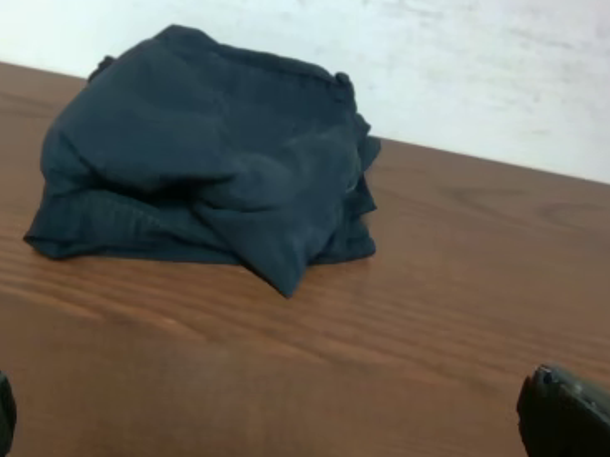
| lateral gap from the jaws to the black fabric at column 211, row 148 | 1.5 inches to the left |
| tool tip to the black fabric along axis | 10.1 inches |
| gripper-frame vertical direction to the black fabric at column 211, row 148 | down |
